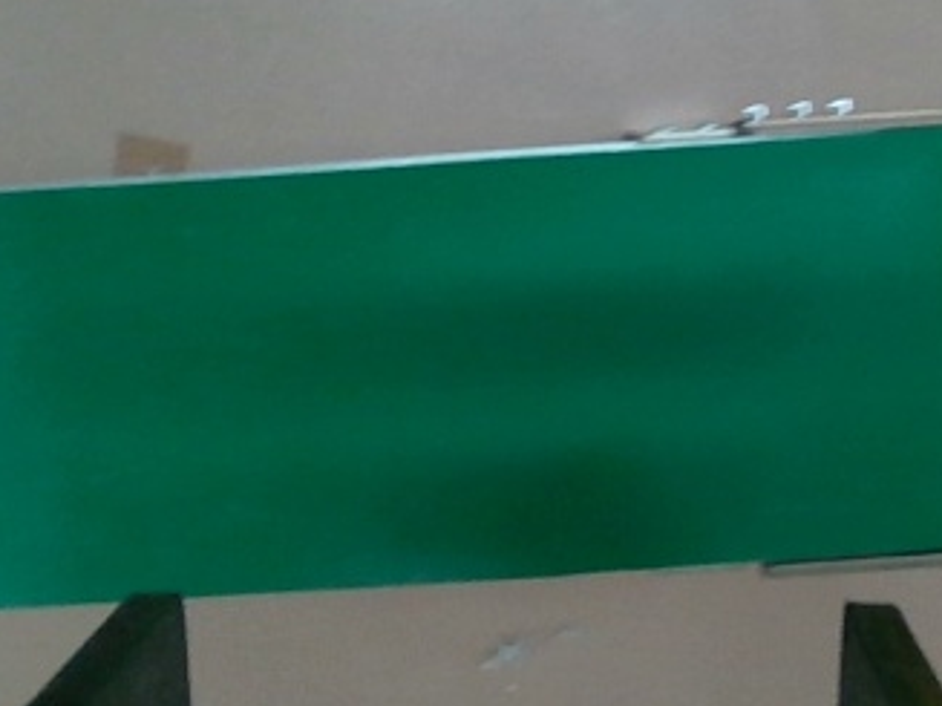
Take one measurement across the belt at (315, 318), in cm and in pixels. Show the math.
Real size ~ 14.5 cm
Endpoints: (307, 170), (331, 585)
Size in pixels = sqrt((331 - 307)**2 + (585 - 170)**2) = 416 px
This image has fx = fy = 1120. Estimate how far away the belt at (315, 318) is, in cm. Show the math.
Distance from the camera = focal length * real size / size in pixels = 1120 * 14.5 / 416 = 39.0 cm
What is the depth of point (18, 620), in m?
0.466
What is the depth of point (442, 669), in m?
0.469
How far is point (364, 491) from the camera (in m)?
0.386
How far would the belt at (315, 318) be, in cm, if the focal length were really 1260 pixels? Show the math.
Distance from the camera = focal length * real size / size in pixels = 1260 * 14.5 / 416 = 43.9 cm
